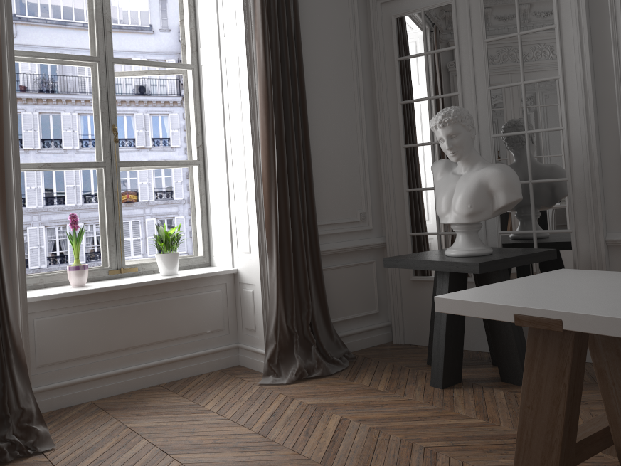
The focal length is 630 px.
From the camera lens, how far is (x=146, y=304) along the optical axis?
4190 mm

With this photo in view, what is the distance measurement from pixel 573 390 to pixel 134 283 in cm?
279

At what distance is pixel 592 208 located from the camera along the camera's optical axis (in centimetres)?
395

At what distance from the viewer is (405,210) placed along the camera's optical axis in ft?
15.6

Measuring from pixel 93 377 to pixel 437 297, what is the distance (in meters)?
2.46

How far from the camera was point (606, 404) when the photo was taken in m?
2.37

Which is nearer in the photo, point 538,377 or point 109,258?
point 538,377

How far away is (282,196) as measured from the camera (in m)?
4.24

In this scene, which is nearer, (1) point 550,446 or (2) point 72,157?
(1) point 550,446

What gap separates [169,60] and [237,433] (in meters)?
5.38

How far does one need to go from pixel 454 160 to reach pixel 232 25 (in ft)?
6.03

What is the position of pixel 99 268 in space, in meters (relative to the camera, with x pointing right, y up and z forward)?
(-1.44, -0.24, 4.32)

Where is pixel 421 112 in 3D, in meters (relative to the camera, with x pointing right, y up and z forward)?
(0.83, 0.90, 4.63)

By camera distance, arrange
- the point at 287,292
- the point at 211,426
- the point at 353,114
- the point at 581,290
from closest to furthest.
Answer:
the point at 581,290
the point at 211,426
the point at 287,292
the point at 353,114

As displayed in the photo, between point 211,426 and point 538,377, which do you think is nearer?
point 538,377

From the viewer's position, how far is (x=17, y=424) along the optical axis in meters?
3.21

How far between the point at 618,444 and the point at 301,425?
5.03ft

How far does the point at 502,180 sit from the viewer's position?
3.68 meters

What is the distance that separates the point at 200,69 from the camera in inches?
186

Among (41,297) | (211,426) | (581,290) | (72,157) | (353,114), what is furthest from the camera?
(72,157)

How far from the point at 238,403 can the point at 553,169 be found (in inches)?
97.3

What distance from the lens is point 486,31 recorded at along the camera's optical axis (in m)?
4.28

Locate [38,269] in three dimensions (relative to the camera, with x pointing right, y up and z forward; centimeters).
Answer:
(-293, -39, 681)
